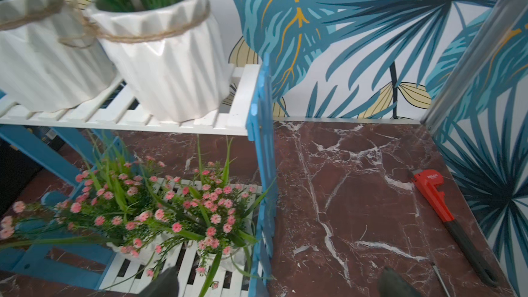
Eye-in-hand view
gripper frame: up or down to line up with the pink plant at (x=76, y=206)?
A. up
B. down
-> B
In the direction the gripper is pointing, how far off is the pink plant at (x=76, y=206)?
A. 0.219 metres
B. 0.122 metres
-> B
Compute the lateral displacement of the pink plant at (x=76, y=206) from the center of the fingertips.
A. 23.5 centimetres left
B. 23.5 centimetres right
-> A
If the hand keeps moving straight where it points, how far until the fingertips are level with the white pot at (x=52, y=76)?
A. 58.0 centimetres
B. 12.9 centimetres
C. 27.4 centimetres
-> B
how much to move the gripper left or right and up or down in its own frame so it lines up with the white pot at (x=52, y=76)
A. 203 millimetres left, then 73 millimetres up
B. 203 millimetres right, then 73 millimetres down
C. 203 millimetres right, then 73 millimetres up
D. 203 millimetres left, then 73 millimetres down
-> A
